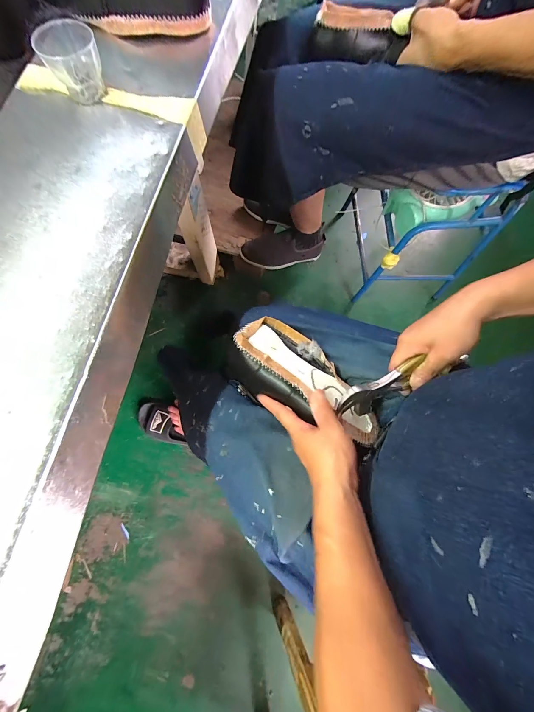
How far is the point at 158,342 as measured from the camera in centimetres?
99.8

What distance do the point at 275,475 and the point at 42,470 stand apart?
0.250 meters

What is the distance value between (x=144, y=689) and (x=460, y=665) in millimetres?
959

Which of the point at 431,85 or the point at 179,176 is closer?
the point at 179,176

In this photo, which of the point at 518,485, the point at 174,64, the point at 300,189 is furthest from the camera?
the point at 300,189

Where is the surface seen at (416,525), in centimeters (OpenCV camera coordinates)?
(12.8, 14.6, 24.2)

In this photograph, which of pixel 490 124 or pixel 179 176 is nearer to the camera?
pixel 179 176

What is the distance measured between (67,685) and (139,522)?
40.1cm

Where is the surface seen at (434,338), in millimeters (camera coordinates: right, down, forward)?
(197, -19, 338)

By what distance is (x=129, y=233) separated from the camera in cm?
32.2

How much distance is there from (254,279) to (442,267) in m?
0.684

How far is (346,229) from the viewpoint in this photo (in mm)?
1106

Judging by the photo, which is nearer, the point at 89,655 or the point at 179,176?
the point at 179,176

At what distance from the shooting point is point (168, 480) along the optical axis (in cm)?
87.8

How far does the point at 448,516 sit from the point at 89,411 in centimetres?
32.4

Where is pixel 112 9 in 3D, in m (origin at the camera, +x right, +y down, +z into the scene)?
(-0.203, -0.454, 0.394)

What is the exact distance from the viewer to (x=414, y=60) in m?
0.461

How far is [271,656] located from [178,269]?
1161 millimetres

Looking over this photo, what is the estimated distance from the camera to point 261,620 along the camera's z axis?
0.777 meters

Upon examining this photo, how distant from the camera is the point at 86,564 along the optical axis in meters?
0.790

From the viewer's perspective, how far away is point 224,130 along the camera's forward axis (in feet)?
3.554

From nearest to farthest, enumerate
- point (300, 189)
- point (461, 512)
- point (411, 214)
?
1. point (461, 512)
2. point (300, 189)
3. point (411, 214)

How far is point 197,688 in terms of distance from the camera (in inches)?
29.21
